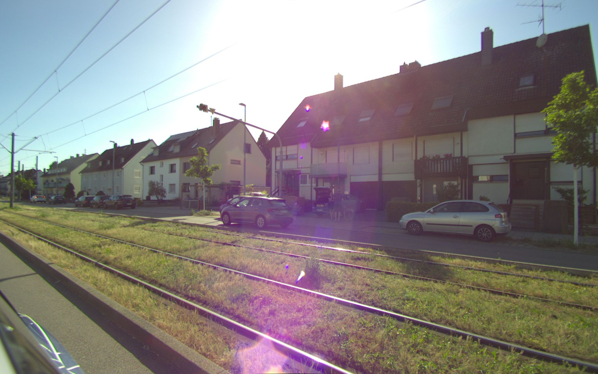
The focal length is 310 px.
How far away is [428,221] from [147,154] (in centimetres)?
5782

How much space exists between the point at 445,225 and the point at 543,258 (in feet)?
11.8

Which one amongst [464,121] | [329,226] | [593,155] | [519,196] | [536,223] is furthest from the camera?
[464,121]

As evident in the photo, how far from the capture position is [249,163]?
43667 millimetres

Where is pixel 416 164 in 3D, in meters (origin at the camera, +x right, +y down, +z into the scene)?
(8.23, -1.40, 20.93)

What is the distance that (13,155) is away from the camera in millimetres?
30071

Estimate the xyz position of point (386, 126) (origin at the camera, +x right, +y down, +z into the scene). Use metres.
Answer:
(6.84, -4.30, 23.17)

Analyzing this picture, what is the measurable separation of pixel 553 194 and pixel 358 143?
12307 mm

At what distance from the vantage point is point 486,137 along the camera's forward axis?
63.2 feet

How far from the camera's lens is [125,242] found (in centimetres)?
996

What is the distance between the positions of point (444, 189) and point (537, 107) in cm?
648

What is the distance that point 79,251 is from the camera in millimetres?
8152

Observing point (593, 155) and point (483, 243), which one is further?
point (483, 243)

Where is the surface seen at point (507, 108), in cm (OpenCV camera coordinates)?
(1261, -442, 1839)

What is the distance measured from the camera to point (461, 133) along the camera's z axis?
66.3 feet

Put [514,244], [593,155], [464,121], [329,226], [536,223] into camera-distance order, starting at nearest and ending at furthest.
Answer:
[593,155]
[514,244]
[536,223]
[329,226]
[464,121]

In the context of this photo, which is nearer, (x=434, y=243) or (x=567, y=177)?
(x=434, y=243)

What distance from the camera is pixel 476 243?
10.8 meters

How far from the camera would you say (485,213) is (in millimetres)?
10923

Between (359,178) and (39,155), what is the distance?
3195 centimetres

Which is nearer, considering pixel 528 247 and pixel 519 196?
pixel 528 247

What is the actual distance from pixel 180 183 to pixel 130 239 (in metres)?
34.1

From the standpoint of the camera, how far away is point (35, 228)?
1347 cm
